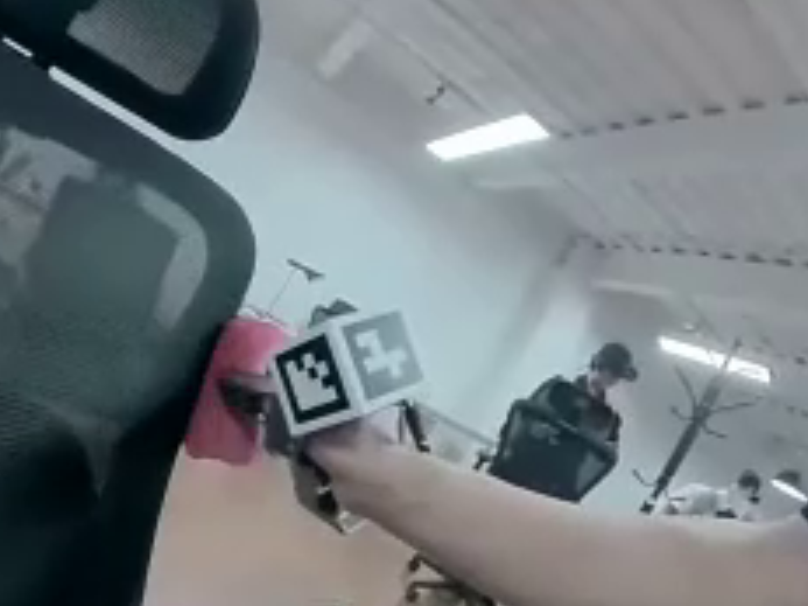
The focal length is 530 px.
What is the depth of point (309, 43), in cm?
357.6
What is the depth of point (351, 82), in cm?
372.0
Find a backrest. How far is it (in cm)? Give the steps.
Location: (547, 457)
Edge pixels: (500, 432), (600, 482)
Apparent span = sqrt((600 - 500)**2 + (482 - 432)**2) = 112 px
Actual span ~ 45.3 cm
Distance from the camera = focal length * actual span / apparent span = 530 * 45.3 / 112 = 214.4 cm
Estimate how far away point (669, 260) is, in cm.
368.9
